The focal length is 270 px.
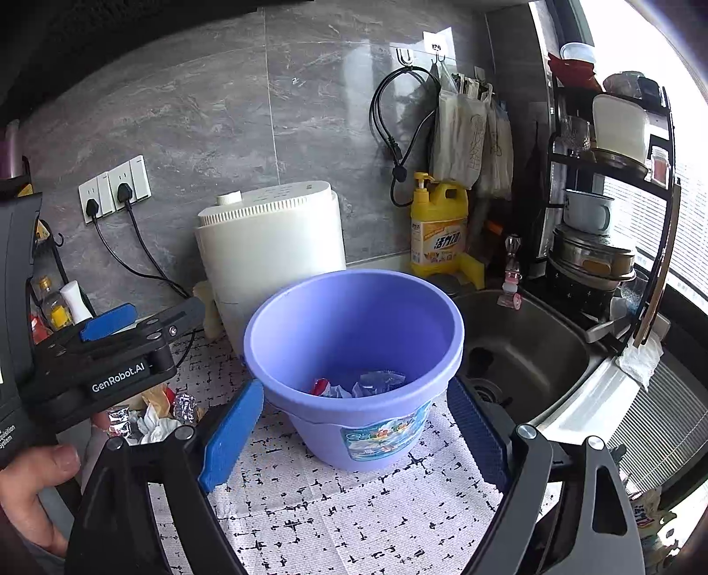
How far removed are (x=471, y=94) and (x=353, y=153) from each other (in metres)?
0.311

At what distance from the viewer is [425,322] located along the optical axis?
11.29 inches

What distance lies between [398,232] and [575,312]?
1.467ft

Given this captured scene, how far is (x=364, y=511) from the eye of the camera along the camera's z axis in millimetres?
224

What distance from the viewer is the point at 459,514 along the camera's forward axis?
0.673 ft

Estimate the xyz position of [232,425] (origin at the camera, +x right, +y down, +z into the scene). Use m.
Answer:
(-0.043, 0.044, 0.084)

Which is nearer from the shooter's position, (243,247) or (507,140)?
(243,247)

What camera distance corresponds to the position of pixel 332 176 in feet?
1.674

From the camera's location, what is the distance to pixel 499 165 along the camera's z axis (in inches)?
20.25

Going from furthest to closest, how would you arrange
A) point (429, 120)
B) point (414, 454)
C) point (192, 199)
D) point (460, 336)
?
point (429, 120) → point (192, 199) → point (414, 454) → point (460, 336)

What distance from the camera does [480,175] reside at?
0.536 metres

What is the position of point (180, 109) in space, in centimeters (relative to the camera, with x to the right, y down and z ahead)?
(-32.2, -36.1, 32.8)

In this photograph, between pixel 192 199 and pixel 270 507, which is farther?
pixel 192 199

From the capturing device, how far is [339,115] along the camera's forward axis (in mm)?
449

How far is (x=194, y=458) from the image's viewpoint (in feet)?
0.207

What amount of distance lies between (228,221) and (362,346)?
0.756ft

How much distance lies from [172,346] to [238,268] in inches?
12.91
